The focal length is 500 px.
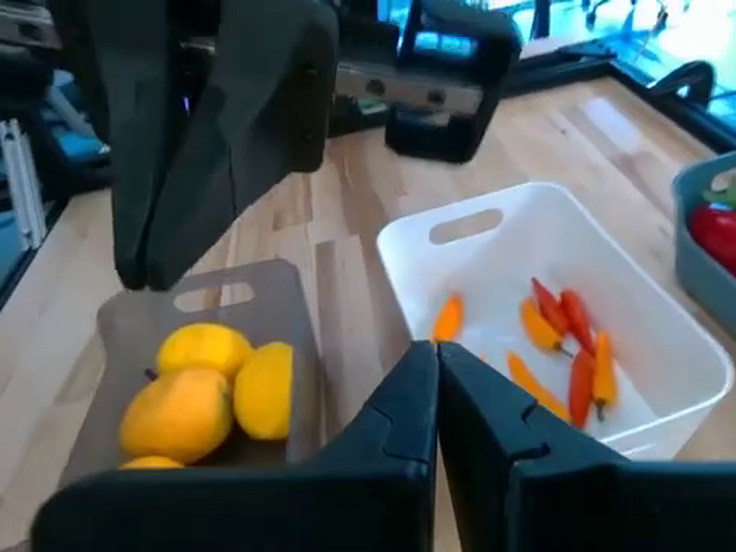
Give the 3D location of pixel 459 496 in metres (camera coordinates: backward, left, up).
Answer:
(-0.083, -0.016, -0.037)

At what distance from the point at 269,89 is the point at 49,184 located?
64.5 centimetres

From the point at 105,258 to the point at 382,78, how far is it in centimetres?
48.0

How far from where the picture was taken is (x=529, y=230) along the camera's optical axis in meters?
0.367

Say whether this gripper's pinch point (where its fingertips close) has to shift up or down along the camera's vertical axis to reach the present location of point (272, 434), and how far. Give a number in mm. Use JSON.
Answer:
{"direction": "down", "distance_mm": 77}

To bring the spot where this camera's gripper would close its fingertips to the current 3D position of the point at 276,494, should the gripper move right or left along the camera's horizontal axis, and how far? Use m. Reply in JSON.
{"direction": "left", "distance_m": 0.023}

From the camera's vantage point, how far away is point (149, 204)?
0.114 m

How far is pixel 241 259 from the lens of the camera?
491 millimetres

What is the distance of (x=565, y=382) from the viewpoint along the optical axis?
31.4cm

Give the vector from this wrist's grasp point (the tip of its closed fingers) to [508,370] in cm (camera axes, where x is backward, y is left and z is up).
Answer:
(-21.9, -7.7, -4.4)

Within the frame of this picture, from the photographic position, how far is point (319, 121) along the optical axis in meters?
0.153

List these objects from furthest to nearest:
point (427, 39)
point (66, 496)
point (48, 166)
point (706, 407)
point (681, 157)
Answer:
1. point (48, 166)
2. point (681, 157)
3. point (706, 407)
4. point (427, 39)
5. point (66, 496)

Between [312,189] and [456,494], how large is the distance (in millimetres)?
505

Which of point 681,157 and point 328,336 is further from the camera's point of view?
point 681,157

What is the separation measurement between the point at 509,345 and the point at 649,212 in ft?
0.657

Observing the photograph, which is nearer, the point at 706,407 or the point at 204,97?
the point at 204,97

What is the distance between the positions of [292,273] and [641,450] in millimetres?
225

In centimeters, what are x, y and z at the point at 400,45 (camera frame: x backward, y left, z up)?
(-15.6, -1.1, 7.3)

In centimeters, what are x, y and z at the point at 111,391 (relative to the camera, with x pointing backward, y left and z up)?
(-34.6, 17.4, -7.9)

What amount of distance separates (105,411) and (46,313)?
20.4cm

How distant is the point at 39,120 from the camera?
605mm

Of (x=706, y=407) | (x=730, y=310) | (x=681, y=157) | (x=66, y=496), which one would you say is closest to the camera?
(x=66, y=496)

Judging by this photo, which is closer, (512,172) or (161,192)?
(161,192)

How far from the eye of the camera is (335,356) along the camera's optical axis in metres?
0.378

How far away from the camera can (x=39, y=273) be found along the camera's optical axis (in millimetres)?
543

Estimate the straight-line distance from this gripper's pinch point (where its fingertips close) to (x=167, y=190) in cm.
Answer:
7.3

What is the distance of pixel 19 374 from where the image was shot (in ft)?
1.412
